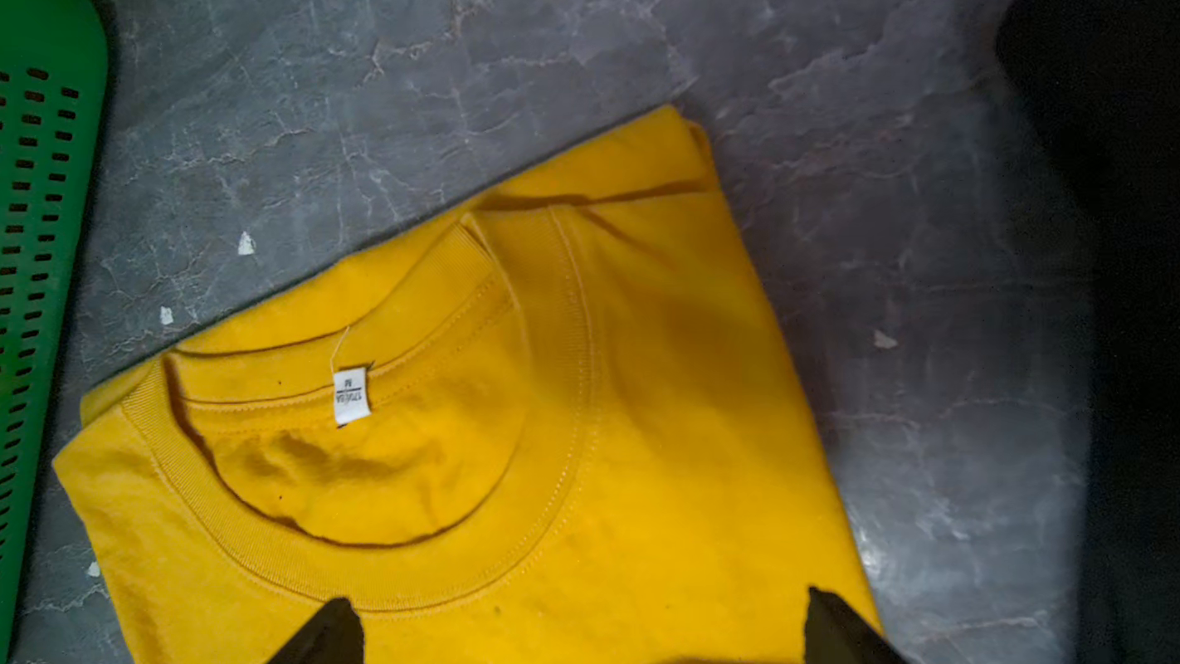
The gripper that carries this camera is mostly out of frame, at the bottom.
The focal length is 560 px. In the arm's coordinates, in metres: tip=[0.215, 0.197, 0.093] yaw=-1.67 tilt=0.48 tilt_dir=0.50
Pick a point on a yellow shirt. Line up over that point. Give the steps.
Yellow shirt: at (574, 524)
Going straight down, the gripper lands at: (648, 479)
Gap right in the image ≈ -0.022 m
Gap up in the image ≈ -0.016 m
Image right, in the arm's axes = (cos(yaw), sin(yaw)) = (cos(-1.67), sin(-1.67)) = (-0.099, -0.995)
Image up, in the arm's axes = (-sin(yaw), cos(yaw)) = (0.995, -0.099)
Move = gap right × image right + gap up × image up = -0.022 × (-0.099, -0.995) + (-0.016) × (0.995, -0.099) = (-0.014, 0.023) m
Goal = tip + move = (0.215, 0.197) + (-0.014, 0.023) = (0.201, 0.220) m
Distance to move = √((-0.014)² + 0.023²) = 0.027 m
Already lined up (within 0.02 m)? 0.027 ≥ 0.02, so no
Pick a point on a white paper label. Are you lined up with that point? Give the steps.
White paper label: at (353, 407)
Going straight down, the gripper lands at: (648, 479)
Gap right in the image ≈ -0.099 m
Gap up in the image ≈ 0.014 m
Image right, in the arm's axes = (cos(yaw), sin(yaw)) = (cos(-1.67), sin(-1.67)) = (-0.099, -0.995)
Image up, in the arm's axes = (-sin(yaw), cos(yaw)) = (0.995, -0.099)
Move = gap right × image right + gap up × image up = -0.099 × (-0.099, -0.995) + 0.014 × (0.995, -0.099) = (0.024, 0.097) m
Goal = tip + move = (0.215, 0.197) + (0.024, 0.097) = (0.239, 0.294) m
Distance to move = √(0.024² + 0.097²) = 0.100 m
Lined up (within 0.02 m)? 0.100 ≥ 0.02, so no
